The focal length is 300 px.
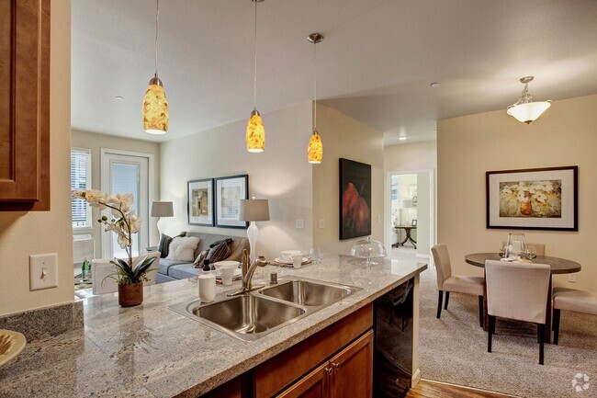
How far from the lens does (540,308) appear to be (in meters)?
2.55

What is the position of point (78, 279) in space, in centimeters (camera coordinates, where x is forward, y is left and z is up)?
(325, 239, -88)

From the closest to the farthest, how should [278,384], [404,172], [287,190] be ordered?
1. [278,384]
2. [287,190]
3. [404,172]

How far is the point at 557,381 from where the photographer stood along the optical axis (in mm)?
2277

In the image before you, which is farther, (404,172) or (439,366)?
(404,172)

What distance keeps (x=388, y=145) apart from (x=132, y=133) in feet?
17.4

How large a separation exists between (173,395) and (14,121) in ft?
2.81

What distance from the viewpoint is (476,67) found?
9.53 feet

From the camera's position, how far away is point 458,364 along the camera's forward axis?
2555 mm

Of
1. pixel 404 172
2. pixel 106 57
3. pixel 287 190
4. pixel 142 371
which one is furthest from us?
pixel 404 172

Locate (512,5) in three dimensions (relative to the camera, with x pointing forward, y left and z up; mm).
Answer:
(2014, -1437, 1298)

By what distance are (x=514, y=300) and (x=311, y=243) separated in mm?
2137

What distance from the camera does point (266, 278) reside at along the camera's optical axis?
1972 millimetres

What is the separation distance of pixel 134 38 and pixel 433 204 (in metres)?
6.05

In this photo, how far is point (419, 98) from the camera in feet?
12.4

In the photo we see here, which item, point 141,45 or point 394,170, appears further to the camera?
point 394,170

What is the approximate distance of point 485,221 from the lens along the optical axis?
175 inches

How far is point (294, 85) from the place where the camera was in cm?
334

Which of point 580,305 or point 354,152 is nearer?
point 580,305

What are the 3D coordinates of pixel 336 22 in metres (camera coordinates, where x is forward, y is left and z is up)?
(2.19, -0.28, 1.29)

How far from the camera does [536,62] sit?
2803 millimetres

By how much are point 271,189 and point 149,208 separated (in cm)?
341

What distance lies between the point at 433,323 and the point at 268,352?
302 centimetres
